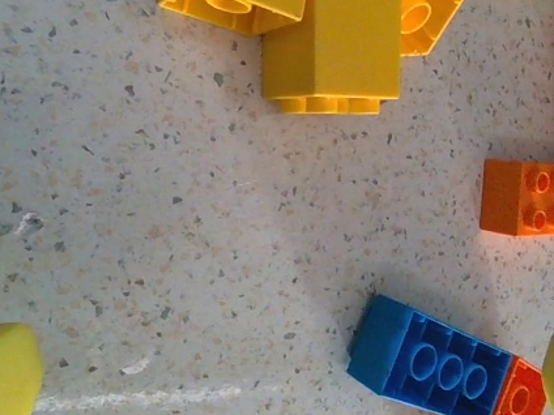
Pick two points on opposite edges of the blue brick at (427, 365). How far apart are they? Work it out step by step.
Real span ≈ 3.3 cm
Edge pixels: (410, 405), (446, 324)
Span in pixels = sqrt((446 - 410)^2 + (405 - 324)^2) = 89 px
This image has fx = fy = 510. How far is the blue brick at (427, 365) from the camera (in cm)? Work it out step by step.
Depth = focal length * real span / span in pixels = 510 * 3.3 / 89 = 18.9 cm
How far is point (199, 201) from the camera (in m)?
0.160
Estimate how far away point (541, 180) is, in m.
0.213
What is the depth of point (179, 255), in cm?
15.8
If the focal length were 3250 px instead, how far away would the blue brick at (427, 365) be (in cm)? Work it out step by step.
Depth = focal length * real span / span in pixels = 3250 * 3.3 / 89 = 120.5 cm
